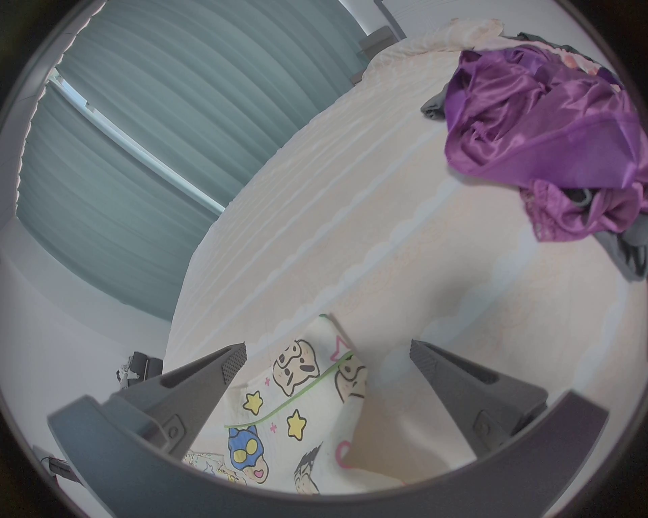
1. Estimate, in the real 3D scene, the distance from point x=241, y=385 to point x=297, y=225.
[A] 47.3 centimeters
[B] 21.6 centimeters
B
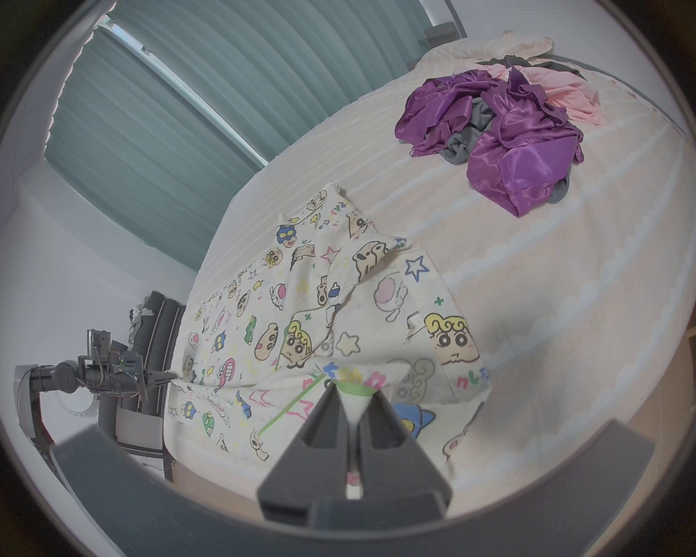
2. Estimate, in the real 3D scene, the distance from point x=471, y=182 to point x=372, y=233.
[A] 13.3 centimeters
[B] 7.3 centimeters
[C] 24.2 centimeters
A
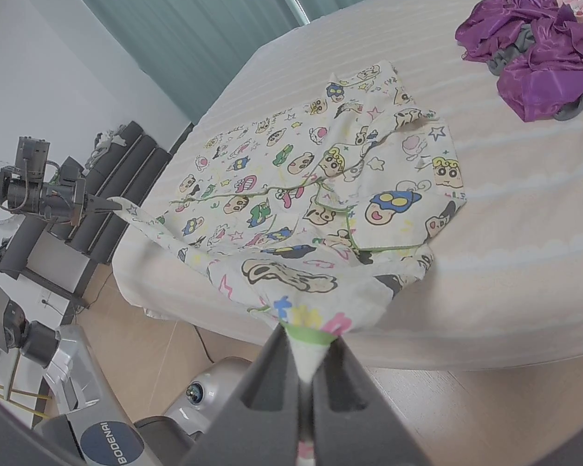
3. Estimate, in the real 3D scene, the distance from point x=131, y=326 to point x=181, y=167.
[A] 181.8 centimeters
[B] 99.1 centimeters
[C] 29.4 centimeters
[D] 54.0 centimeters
B
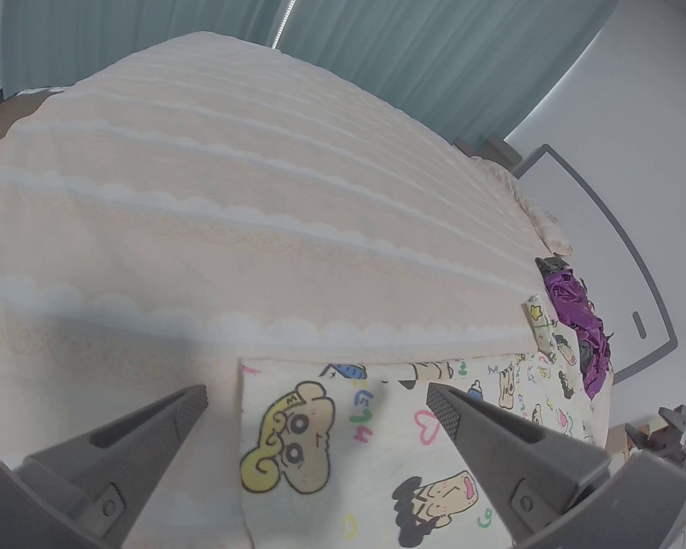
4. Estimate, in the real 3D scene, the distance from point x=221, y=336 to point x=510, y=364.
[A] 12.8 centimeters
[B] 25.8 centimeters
B
